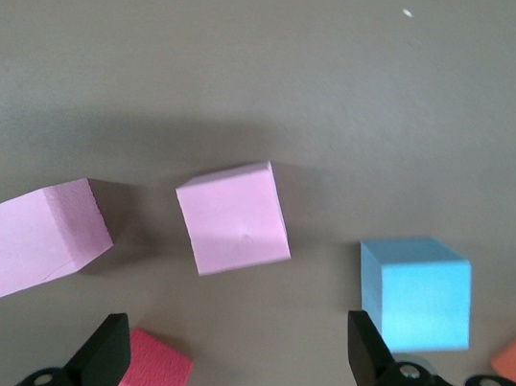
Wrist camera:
[request] If this image were shown on a transparent display and viewed from its back, is the pink cube at x=152, y=383 to the right or left of the blue block at x=415, y=280?
[reply] Right.
[request] If the pink cube at x=152, y=383 started tipping sideways toward the pink block at x=32, y=239, which side of the pink cube at x=152, y=383, right or left as the camera sees it, would need a brace?
[reply] Left.
[request] To reach the blue block at x=415, y=280 from the image centre, should the gripper move away from or towards the image's left edge?
[reply] Away from.
[request] Suppose the gripper picks items starting from the bottom of the frame and working up. Which of the pink cube at x=152, y=383 or the pink block at x=32, y=239 does it pick first?
[reply] The pink cube.
